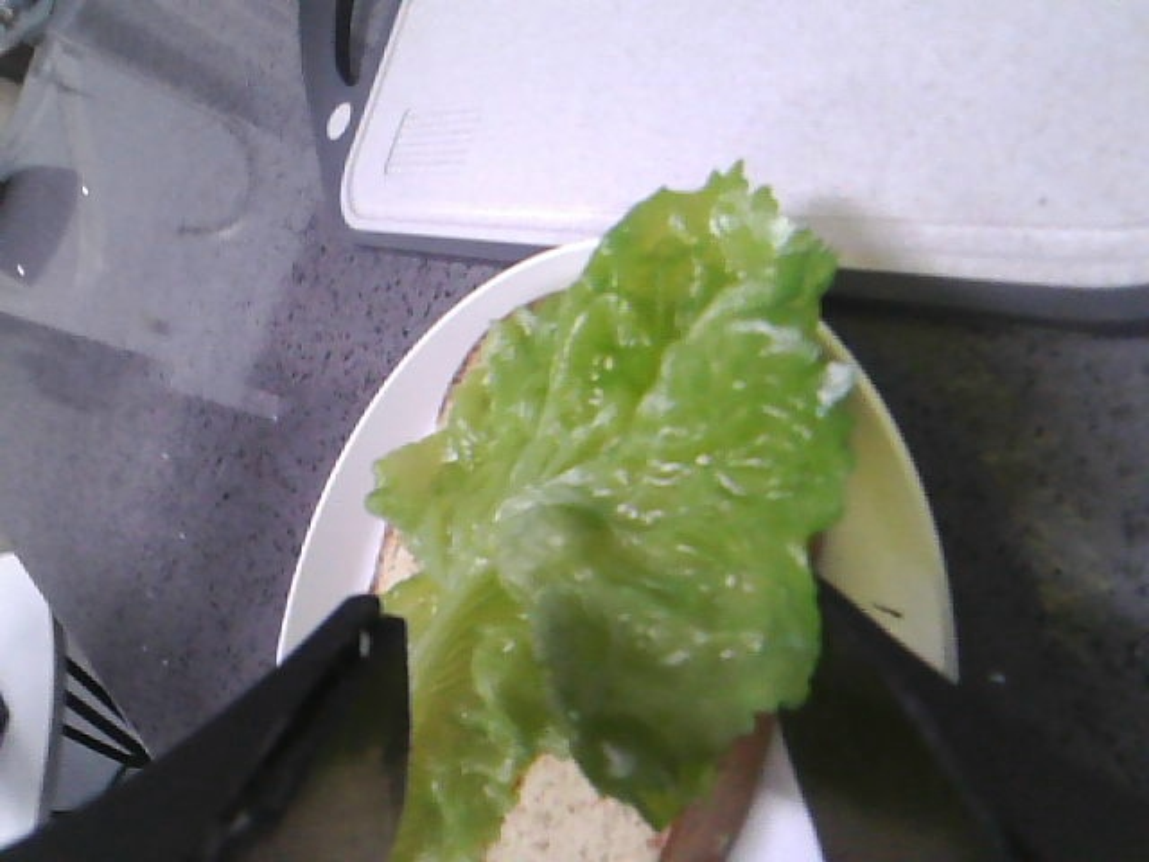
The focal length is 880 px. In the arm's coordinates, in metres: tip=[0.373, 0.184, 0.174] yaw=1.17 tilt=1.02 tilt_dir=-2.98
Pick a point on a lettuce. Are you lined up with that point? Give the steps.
Lettuce: at (647, 487)
Spot straight below the gripper: (591, 652)
Offset right in the picture ~ 0.007 m
Offset up in the picture ~ 0.022 m
Picture right, in the arm's axes = (cos(yaw), sin(yaw)) = (cos(1.17), sin(1.17)) = (0.390, 0.921)
Picture up, in the arm's axes = (-sin(yaw), cos(yaw)) = (-0.921, 0.390)
Move = offset right * picture right + offset up * picture up = 0.007 * (0.390, 0.921) + 0.022 * (-0.921, 0.390) = (-0.018, 0.015) m
Target = tip + move = (0.373, 0.184) + (-0.018, 0.015) = (0.355, 0.199) m
Distance to move = sqrt((-0.018)**2 + 0.015**2) = 0.023 m
Lined up (within 0.02 m)? 0.023 >= 0.02, so no
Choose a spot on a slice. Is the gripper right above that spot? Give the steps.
Slice: at (559, 818)
Spot straight below the gripper: (591, 652)
Offset right in the picture ~ -0.045 m
Offset up in the picture ~ -0.019 m
Picture right, in the arm's axes = (cos(yaw), sin(yaw)) = (cos(1.17), sin(1.17)) = (0.390, 0.921)
Picture up, in the arm's axes = (-sin(yaw), cos(yaw)) = (-0.921, 0.390)
Move = offset right * picture right + offset up * picture up = -0.045 * (0.390, 0.921) + (-0.019) * (-0.921, 0.390) = (0.000, -0.049) m
Target = tip + move = (0.373, 0.184) + (0.000, -0.049) = (0.373, 0.135) m
Distance to move = sqrt(0.000**2 + (-0.049)**2) = 0.049 m
Lined up (within 0.02 m)? 0.049 >= 0.02, so no
